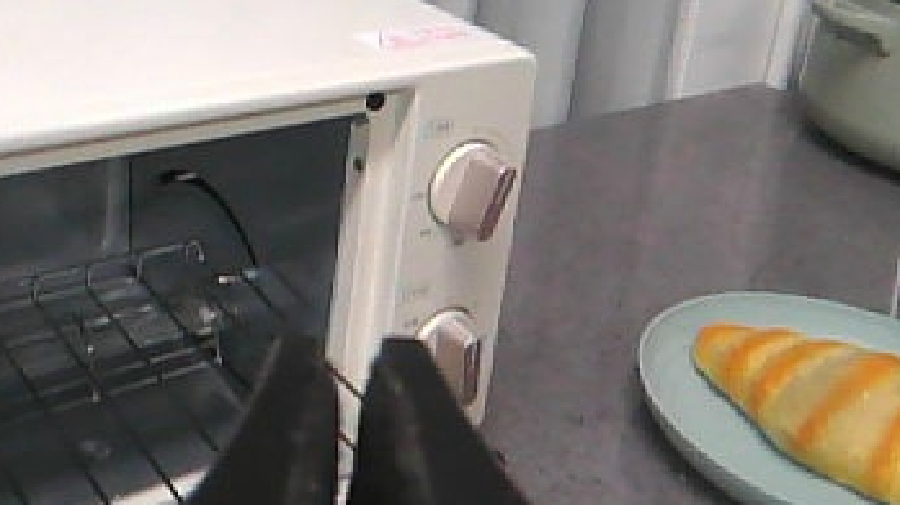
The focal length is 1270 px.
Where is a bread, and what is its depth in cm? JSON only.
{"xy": [849, 410], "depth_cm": 57.9}
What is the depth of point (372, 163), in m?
0.468
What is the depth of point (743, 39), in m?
1.108
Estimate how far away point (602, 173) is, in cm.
89.6
